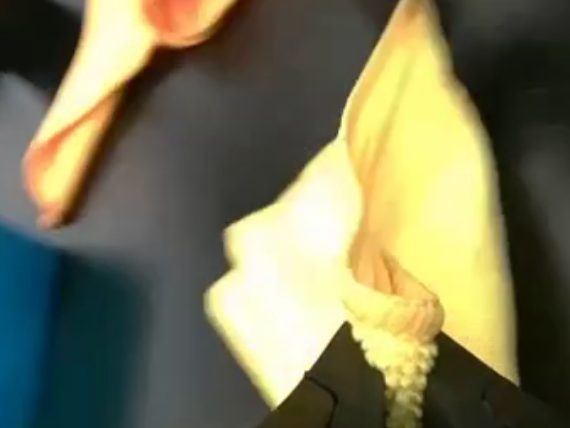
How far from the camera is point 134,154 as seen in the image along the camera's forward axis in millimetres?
372

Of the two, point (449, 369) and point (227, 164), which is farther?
point (227, 164)

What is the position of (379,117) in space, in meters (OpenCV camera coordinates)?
(0.037, -0.037, 0.211)

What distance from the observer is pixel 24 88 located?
518mm

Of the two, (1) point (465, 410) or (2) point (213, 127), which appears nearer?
(1) point (465, 410)

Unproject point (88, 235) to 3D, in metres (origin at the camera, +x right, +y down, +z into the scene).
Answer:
(-0.127, 0.015, 0.370)

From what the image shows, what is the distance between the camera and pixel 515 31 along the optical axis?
0.23m

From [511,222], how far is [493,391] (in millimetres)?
147

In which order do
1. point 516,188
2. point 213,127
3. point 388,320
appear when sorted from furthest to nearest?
point 213,127 > point 516,188 > point 388,320

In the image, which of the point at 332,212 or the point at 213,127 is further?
the point at 213,127

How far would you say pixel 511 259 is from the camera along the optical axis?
195mm

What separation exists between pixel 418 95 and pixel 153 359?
0.19m

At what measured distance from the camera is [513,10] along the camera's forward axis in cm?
23.6

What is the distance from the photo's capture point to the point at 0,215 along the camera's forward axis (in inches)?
17.90

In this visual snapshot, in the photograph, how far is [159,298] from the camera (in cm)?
30.4

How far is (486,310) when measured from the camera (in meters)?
0.18

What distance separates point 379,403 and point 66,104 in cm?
39.2

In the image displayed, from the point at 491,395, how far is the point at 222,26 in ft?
1.11

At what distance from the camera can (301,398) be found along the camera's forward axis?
6.8 centimetres

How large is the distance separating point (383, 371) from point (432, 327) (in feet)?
0.05

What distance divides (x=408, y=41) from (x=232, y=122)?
0.13 meters

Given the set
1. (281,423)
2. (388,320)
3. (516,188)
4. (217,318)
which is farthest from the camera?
(217,318)

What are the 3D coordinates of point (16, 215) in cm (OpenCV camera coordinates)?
(-20.6, 0.2, 44.1)
